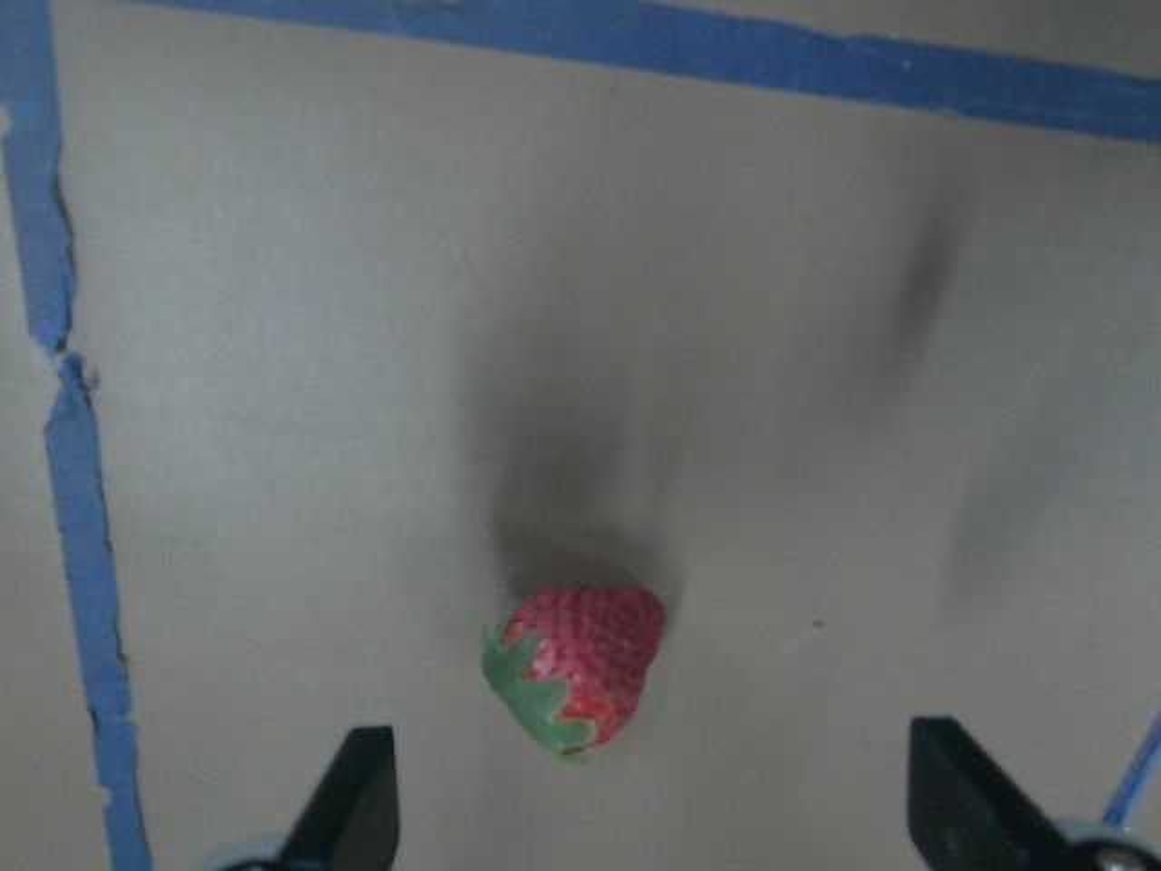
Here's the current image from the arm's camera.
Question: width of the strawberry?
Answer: Around 3.6 centimeters

